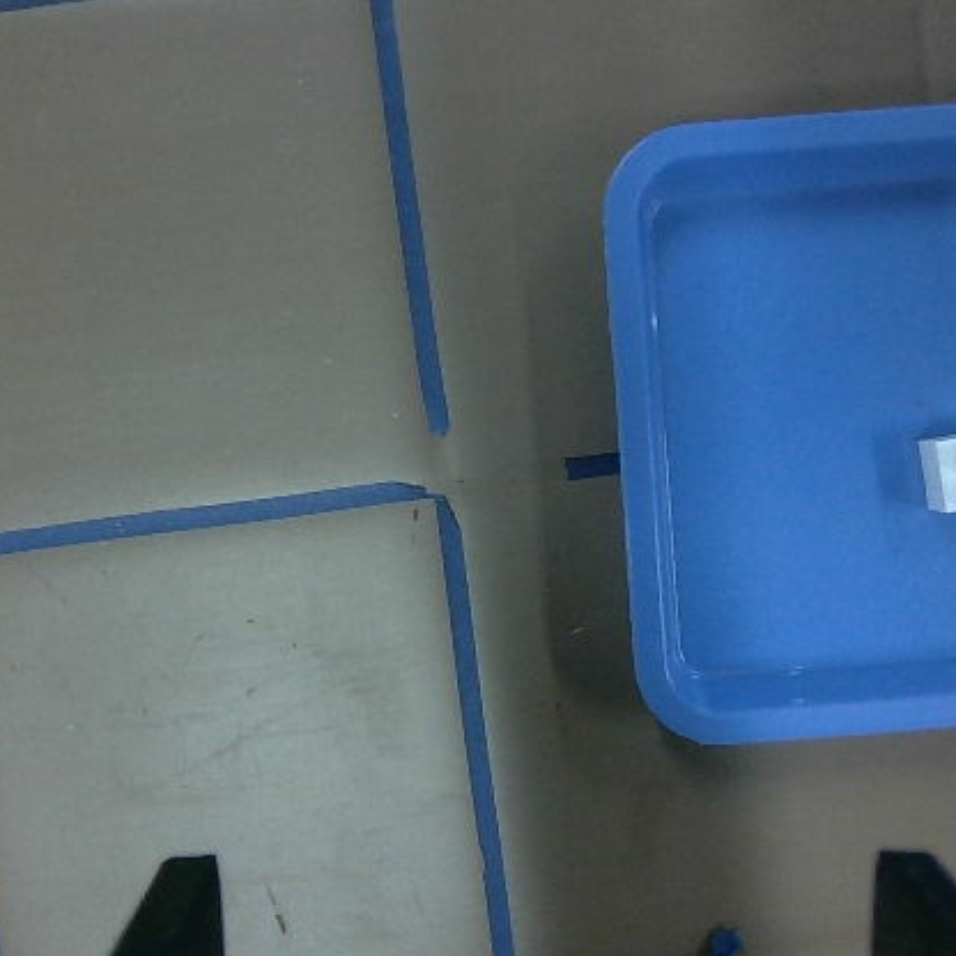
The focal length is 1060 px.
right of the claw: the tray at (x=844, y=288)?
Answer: yep
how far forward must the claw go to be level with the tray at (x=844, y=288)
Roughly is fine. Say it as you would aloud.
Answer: thirty-three centimetres
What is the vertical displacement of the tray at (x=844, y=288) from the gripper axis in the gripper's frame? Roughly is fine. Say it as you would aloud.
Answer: eleven centimetres up
